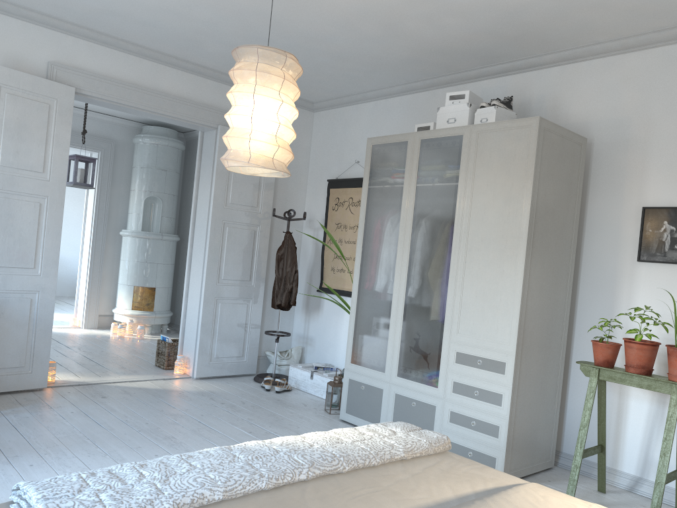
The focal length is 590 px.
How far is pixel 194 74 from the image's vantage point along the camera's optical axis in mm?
5241

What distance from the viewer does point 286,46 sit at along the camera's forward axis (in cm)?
451

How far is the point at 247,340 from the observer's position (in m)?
5.73

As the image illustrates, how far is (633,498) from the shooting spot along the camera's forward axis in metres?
3.45

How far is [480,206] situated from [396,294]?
2.93 feet

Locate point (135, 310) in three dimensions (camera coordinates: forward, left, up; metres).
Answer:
(7.61, 2.63, -0.59)

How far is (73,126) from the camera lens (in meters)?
7.46

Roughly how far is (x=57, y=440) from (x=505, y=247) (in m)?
2.90

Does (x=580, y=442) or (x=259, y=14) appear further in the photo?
(x=259, y=14)

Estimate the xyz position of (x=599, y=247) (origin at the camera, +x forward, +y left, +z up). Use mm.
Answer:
(3855, -1720, 116)

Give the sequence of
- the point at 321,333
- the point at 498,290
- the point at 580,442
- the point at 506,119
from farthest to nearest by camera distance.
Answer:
1. the point at 321,333
2. the point at 506,119
3. the point at 498,290
4. the point at 580,442

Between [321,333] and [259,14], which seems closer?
[259,14]

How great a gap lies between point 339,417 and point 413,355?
5.98ft

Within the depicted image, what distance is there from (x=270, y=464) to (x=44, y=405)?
3081 millimetres

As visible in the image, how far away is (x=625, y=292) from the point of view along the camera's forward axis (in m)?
3.72

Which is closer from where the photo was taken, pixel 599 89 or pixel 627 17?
pixel 627 17

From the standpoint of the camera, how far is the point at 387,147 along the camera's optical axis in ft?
24.3

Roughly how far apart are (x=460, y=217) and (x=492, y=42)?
128cm

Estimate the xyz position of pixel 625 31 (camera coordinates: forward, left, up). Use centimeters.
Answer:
(365, -179, 145)

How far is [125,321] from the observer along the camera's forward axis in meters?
7.60

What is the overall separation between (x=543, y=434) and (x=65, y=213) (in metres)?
10.2

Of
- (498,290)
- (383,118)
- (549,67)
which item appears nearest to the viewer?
(498,290)

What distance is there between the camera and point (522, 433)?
11.7ft
